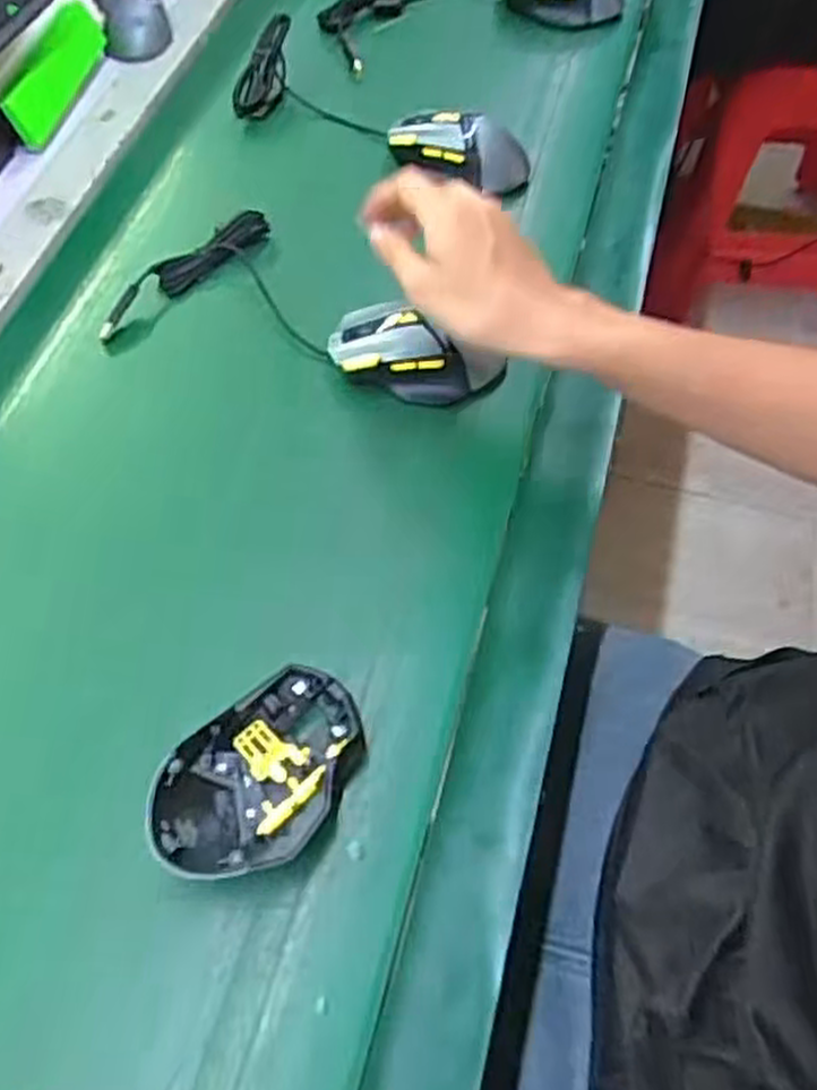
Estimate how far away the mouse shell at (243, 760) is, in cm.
45.9
